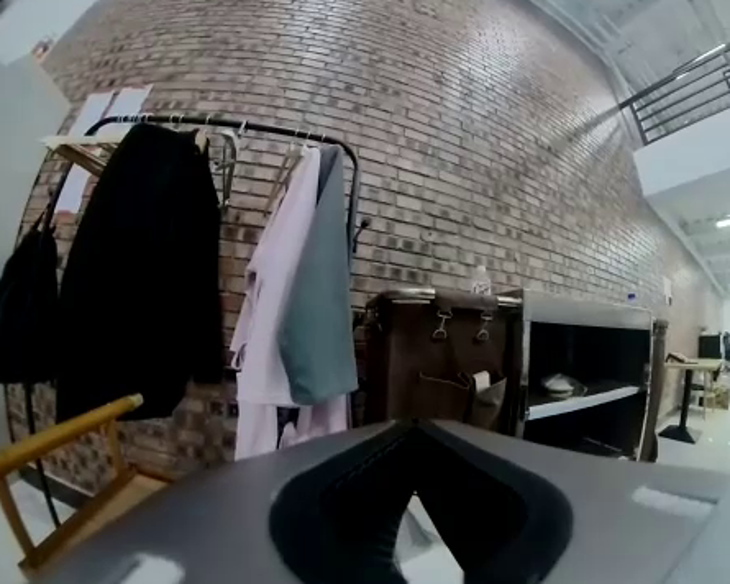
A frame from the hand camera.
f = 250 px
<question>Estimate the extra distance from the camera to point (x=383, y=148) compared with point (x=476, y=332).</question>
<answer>Looks like 496 mm.</answer>
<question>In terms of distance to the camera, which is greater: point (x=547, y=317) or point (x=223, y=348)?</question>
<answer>Point (x=223, y=348), it's more distant.</answer>
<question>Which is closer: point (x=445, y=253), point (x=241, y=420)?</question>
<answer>Point (x=241, y=420) is nearer.</answer>
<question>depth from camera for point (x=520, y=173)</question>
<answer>Close to 1168 mm.</answer>
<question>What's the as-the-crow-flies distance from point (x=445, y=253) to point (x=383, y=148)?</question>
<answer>Around 532 mm, point to point.</answer>
